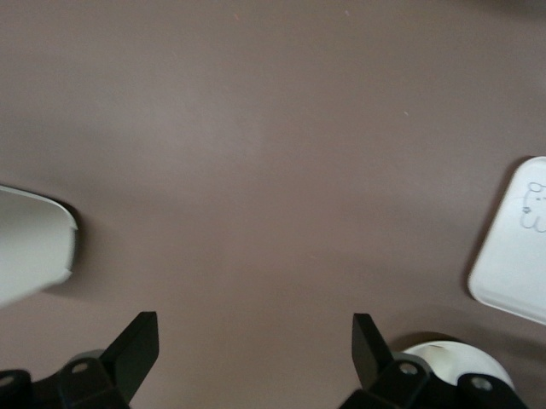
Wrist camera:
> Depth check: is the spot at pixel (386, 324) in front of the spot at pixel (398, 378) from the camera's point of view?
no
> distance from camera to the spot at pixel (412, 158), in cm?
46.9 centimetres
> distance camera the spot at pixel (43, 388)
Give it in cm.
10.2 centimetres
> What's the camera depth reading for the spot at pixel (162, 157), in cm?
50.3 centimetres
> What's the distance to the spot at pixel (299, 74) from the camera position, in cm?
47.0 centimetres
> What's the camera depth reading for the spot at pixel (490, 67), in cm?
44.5 centimetres
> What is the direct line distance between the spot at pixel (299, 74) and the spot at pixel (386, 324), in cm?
39.3 centimetres
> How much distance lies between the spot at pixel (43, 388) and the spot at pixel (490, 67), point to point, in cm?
55.8 centimetres
